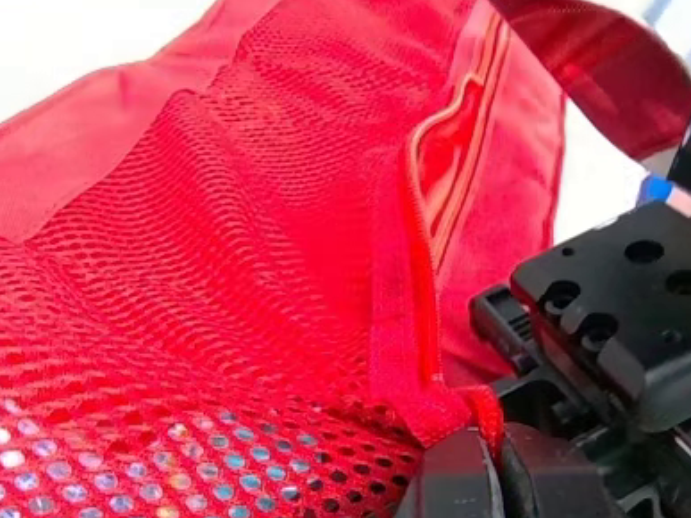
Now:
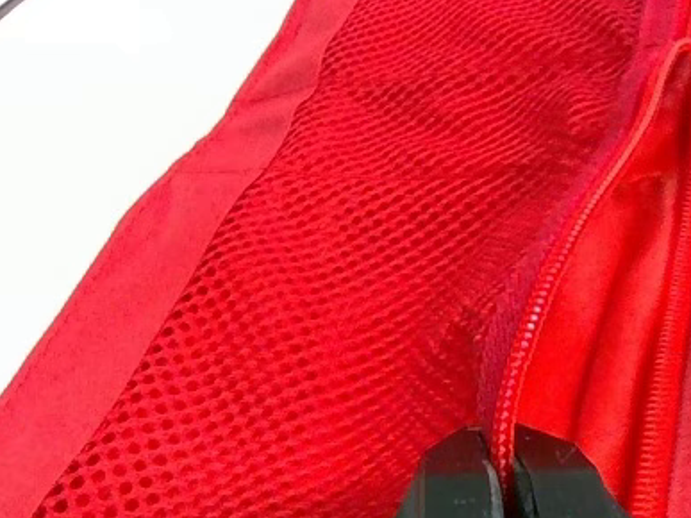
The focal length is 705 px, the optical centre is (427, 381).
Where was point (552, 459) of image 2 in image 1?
on the gripper
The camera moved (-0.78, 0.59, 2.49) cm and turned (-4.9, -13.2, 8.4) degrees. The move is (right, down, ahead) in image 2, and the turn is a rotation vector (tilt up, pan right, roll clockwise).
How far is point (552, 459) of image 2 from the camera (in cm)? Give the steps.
In image 1: it moves with the camera, so can't triangulate
Depth ≈ 7.8 cm
